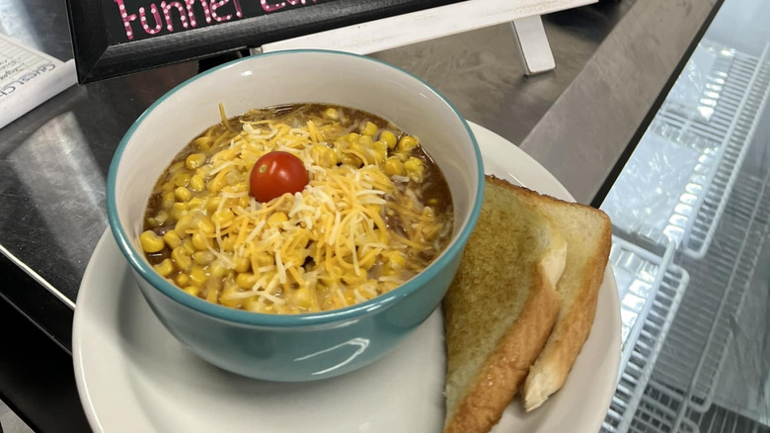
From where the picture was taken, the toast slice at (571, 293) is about 37cm away.
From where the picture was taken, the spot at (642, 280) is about 55cm away.
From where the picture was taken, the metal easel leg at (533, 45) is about 55cm away.
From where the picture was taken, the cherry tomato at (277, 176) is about 35cm away.
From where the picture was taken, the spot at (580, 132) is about 52cm away.
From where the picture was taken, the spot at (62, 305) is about 43cm away.
